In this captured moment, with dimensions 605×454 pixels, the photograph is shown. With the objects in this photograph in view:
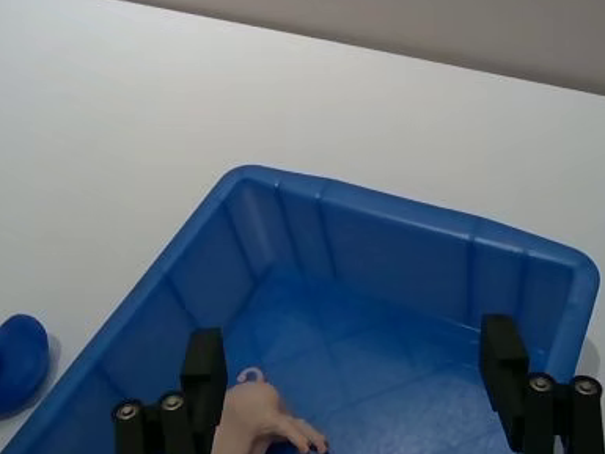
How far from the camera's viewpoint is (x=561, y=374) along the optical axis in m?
0.21

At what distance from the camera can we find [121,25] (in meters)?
0.57

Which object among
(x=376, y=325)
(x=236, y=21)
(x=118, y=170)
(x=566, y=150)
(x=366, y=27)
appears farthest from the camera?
(x=236, y=21)

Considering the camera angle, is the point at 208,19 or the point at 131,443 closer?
the point at 131,443

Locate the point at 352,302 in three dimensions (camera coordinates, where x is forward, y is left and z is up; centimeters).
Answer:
(32.9, -2.7, -3.9)

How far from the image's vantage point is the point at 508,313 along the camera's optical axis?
28.1 centimetres

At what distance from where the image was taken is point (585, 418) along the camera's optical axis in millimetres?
140

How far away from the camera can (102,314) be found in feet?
1.20

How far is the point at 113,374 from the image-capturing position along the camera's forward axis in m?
0.27

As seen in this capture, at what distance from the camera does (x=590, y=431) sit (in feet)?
0.45

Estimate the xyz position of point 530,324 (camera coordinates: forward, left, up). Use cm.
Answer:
(27.8, -10.3, -4.4)

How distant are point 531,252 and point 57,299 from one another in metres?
0.27

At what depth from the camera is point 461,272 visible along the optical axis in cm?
27.7

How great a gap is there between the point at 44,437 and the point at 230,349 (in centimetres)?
10.4

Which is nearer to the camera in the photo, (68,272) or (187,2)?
(68,272)

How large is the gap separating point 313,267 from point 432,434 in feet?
0.34

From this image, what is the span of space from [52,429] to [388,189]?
9.00 inches

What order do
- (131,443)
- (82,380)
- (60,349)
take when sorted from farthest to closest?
(60,349), (82,380), (131,443)

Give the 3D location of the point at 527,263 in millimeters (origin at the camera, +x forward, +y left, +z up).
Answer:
(251, -92, -15)

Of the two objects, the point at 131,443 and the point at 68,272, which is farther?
the point at 68,272

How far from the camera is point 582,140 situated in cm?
38.1

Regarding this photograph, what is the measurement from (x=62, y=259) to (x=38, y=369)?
0.300ft

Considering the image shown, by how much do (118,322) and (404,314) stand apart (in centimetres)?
13.9
